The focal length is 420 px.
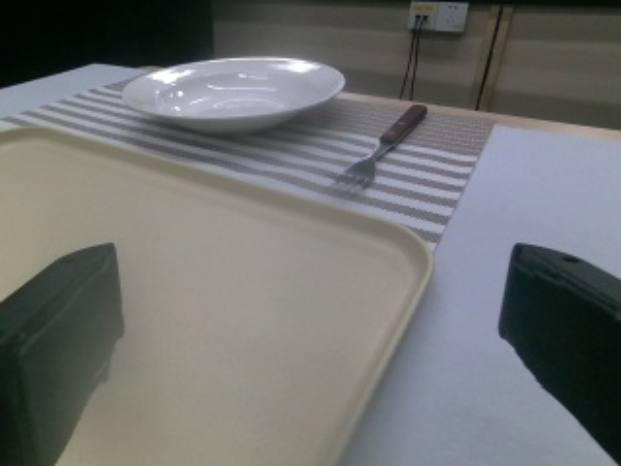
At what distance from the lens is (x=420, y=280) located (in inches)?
8.00

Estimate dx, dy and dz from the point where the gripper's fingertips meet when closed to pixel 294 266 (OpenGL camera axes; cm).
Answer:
(-0.8, -1.1, -10.5)

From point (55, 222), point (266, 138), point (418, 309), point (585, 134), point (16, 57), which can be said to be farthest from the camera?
point (16, 57)

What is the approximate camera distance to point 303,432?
142 mm

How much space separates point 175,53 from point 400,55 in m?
0.757

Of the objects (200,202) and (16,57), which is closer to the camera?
(200,202)

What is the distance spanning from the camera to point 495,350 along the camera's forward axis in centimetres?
18.2

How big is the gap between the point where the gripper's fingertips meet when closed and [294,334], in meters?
0.077

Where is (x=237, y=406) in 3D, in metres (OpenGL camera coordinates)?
(-0.026, -0.062, -0.150)

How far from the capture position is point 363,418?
0.154m

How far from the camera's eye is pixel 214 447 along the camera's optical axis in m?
0.136

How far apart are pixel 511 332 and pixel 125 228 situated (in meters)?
0.217

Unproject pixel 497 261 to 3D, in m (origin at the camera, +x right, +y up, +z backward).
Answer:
(0.099, -0.015, -0.233)

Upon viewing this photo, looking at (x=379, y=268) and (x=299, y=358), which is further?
(x=379, y=268)

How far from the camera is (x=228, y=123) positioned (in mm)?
331

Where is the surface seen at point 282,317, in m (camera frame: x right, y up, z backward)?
(-0.013, -0.038, -0.188)

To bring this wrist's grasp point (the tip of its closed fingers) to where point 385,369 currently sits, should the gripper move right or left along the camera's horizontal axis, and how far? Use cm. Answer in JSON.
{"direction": "right", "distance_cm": 2.9}

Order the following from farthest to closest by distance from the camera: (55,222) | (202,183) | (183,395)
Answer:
(202,183), (55,222), (183,395)

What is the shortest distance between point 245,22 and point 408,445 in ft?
5.676

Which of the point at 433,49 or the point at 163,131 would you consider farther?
the point at 433,49

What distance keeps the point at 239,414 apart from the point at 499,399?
3.78 inches

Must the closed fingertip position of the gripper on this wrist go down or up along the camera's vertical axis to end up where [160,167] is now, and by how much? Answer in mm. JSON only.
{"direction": "up", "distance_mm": 54}

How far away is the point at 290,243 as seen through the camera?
23.5cm

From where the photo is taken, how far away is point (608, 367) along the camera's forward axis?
0.071m

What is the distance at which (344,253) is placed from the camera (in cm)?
22.8

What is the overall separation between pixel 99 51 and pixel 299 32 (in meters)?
0.815

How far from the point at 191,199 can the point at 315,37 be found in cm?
144.6
